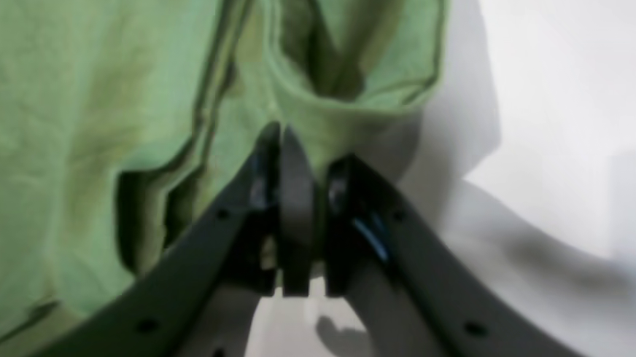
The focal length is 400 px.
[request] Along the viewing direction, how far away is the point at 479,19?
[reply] ~0.110 m.
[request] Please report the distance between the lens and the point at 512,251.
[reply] ~0.119 m.
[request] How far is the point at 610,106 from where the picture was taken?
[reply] ~0.101 m.
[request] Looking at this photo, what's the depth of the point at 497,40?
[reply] ~0.109 m.
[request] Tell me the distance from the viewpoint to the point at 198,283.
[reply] ~0.065 m.
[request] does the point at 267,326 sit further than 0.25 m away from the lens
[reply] Nope.
